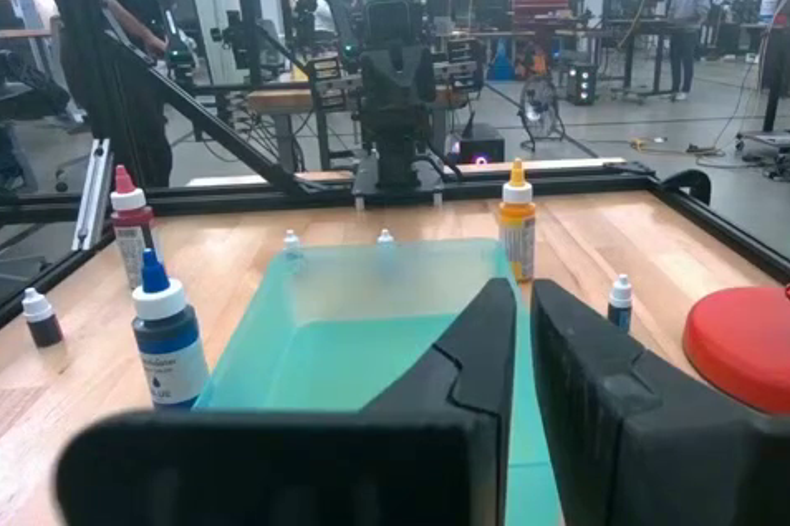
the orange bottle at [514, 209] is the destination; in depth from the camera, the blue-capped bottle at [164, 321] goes farther
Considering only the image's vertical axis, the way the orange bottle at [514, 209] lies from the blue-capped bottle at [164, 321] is up.
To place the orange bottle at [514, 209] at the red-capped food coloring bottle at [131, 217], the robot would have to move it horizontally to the left in the image.
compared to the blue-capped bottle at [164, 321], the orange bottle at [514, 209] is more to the right in this shot.
